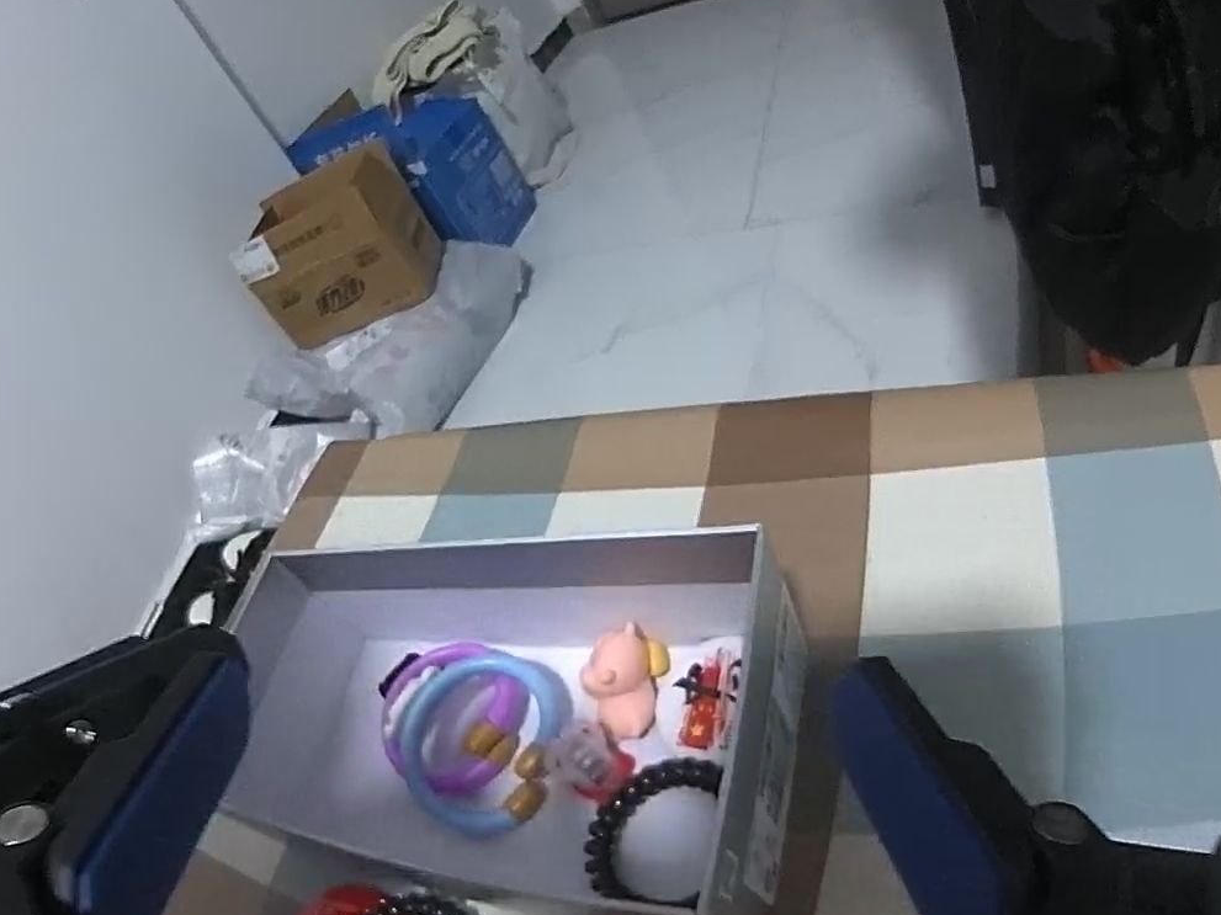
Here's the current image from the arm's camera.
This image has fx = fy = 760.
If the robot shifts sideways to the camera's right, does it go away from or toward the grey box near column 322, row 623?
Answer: Away from.
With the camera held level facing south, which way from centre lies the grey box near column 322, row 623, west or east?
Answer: East.
